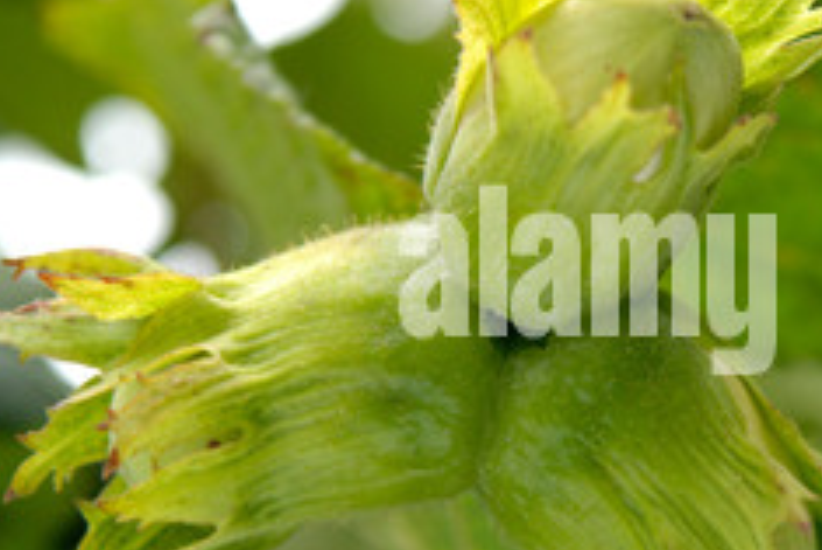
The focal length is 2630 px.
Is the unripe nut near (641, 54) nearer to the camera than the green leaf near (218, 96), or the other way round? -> The unripe nut
